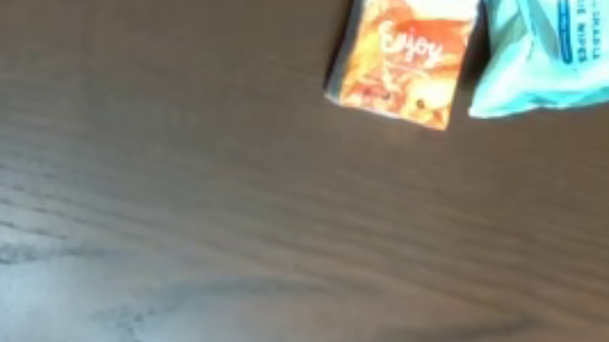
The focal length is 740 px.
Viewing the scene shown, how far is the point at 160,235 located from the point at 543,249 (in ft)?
0.627

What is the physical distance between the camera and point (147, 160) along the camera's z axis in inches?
12.91

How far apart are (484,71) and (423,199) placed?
67mm

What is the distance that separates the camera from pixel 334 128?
34.6cm

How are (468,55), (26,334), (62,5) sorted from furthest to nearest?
(468,55) → (26,334) → (62,5)

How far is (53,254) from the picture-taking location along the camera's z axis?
325 millimetres

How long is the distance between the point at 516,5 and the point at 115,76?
17.5 centimetres

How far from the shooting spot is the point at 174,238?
0.337 metres

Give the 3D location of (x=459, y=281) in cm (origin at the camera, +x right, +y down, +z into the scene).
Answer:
(7.5, 5.4, 37.6)

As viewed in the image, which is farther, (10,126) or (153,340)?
(153,340)

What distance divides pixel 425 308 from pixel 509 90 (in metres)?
0.116

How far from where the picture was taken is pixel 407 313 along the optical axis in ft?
1.220

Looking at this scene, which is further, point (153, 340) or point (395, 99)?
point (153, 340)

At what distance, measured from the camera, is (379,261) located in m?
0.364

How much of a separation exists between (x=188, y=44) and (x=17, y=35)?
0.073m

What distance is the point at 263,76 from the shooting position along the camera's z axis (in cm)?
33.4

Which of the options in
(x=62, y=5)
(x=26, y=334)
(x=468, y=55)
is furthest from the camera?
(x=468, y=55)

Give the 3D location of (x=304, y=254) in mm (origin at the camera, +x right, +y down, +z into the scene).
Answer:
(-1, 39, 353)

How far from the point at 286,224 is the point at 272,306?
0.040 m

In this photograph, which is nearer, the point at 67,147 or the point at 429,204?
the point at 67,147

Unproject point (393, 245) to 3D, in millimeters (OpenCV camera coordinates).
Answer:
(42, 35, 364)

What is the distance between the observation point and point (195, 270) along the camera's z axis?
13.46 inches

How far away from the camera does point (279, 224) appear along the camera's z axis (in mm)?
348
